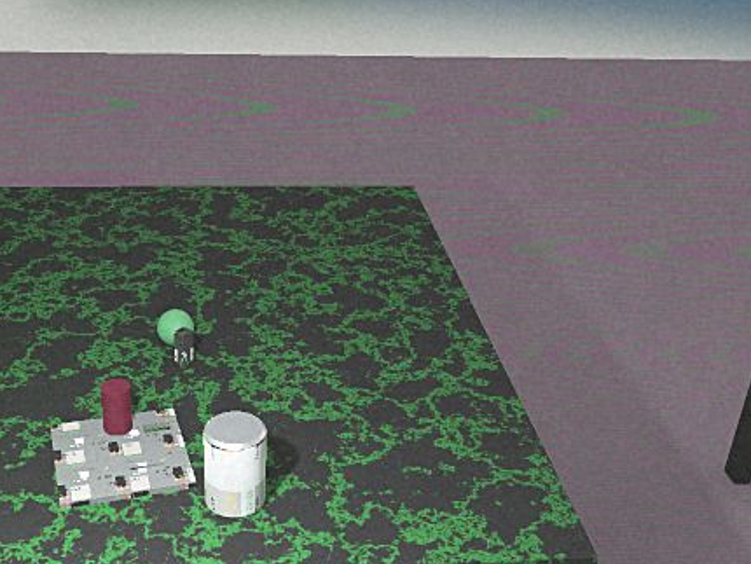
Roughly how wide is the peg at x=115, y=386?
39mm.

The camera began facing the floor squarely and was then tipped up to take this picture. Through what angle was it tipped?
63 deg.

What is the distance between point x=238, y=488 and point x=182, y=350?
346mm.

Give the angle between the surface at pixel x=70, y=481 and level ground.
0 deg.

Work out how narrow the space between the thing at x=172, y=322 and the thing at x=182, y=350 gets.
23mm.

